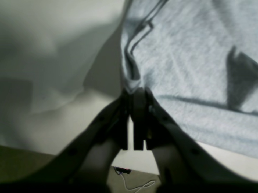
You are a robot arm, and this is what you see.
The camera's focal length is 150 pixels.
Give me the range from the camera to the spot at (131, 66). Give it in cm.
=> 13.7
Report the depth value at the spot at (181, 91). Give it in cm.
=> 14.9
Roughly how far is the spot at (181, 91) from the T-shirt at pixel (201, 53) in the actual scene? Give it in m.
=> 0.044
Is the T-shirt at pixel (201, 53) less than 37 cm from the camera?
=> Yes.
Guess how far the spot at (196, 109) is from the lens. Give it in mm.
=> 156
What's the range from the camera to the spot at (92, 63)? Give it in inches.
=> 5.6
